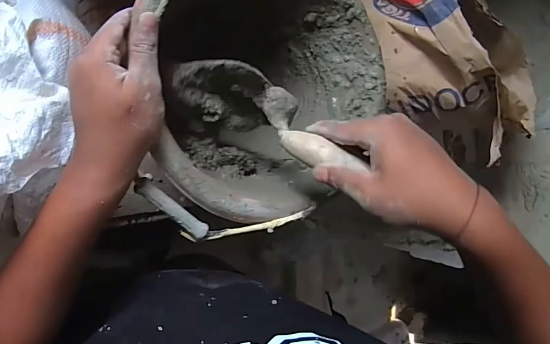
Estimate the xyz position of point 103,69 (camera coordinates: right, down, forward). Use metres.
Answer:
(-0.123, -0.077, 0.279)

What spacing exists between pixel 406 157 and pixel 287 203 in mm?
139

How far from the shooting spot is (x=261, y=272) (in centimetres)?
161.3

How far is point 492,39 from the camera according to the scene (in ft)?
2.002

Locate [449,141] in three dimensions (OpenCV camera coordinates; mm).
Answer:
(388, -67, 858)

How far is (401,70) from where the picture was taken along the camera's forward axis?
0.571m

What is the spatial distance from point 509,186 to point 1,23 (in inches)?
38.54

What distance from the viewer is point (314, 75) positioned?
1.720 ft

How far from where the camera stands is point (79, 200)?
0.928 feet

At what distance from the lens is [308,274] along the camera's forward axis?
5.538ft

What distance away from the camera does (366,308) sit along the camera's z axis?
1923 millimetres

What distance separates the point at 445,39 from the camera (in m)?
0.501

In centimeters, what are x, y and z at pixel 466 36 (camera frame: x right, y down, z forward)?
(25.8, -17.3, 48.4)

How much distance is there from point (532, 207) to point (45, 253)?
3.073 feet

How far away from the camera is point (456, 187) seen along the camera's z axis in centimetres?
28.4
